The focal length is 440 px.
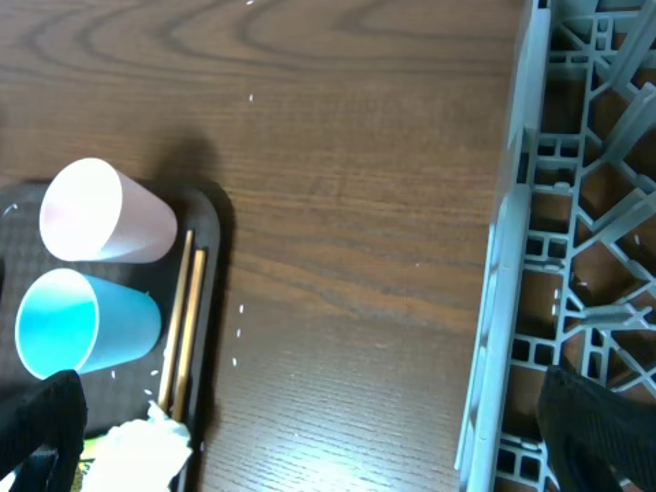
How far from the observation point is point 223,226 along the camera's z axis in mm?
379

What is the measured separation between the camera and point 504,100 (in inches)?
12.85

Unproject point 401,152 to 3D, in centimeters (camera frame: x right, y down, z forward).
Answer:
(5.6, -7.2, 34.3)

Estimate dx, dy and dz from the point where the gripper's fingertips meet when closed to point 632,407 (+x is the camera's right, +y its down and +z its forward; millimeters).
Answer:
(53, -8, -21)

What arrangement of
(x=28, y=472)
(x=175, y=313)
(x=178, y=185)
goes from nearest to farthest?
(x=28, y=472) < (x=175, y=313) < (x=178, y=185)

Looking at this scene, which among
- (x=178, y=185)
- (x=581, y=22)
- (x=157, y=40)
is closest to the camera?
(x=581, y=22)

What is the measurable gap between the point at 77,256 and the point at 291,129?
0.638 feet

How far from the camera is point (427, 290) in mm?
318

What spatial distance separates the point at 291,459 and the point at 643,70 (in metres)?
0.36

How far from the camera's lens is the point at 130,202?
12.63 inches

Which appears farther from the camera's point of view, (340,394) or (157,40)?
(157,40)

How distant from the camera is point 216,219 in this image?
1.224 feet

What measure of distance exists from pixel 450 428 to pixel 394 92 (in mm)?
252

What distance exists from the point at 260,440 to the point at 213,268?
0.456 ft

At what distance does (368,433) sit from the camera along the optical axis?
1.024 ft

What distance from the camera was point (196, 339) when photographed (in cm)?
35.9

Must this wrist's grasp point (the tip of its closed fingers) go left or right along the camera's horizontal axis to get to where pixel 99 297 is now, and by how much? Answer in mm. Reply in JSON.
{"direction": "left", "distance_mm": 157}

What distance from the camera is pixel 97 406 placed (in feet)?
1.25

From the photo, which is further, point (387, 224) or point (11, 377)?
point (11, 377)

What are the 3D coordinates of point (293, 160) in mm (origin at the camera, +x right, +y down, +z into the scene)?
(-29, -72, 371)

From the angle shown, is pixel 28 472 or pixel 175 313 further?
pixel 175 313

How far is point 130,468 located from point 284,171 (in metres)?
0.26

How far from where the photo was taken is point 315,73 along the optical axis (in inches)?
14.95

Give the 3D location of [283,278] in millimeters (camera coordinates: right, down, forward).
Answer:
(-36, 25, 354)

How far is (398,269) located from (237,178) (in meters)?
0.16

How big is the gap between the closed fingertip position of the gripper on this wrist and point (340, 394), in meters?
0.24

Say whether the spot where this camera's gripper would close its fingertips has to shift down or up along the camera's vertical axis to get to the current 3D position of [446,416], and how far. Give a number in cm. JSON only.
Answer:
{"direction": "down", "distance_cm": 8.0}
